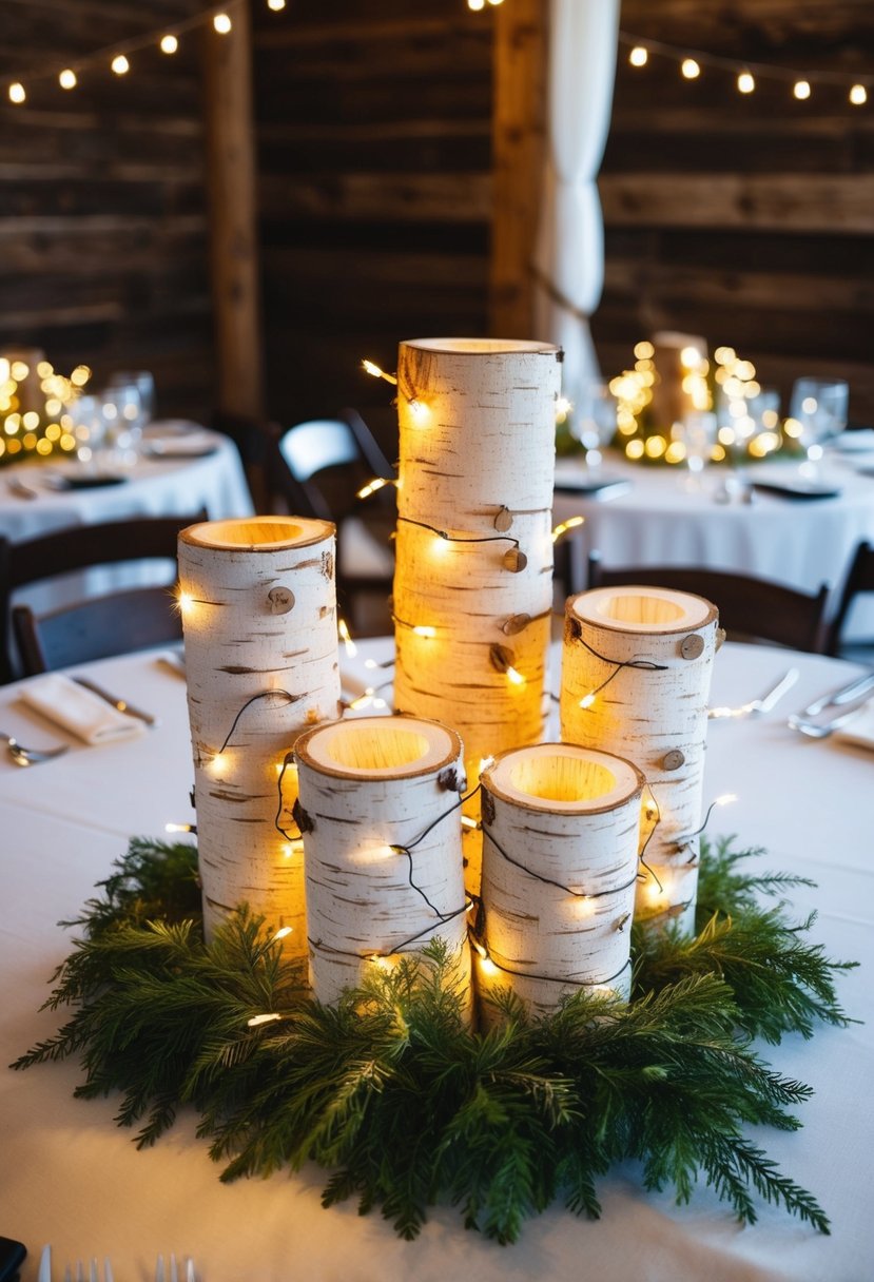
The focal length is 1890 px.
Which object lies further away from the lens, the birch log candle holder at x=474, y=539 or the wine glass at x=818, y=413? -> wine glass
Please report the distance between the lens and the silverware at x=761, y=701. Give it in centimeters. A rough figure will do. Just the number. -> 178
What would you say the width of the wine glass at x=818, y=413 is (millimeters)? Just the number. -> 87
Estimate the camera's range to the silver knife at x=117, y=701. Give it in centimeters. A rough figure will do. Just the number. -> 176
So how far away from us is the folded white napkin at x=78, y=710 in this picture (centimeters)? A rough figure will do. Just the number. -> 174
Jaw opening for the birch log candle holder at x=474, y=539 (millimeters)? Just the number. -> 110
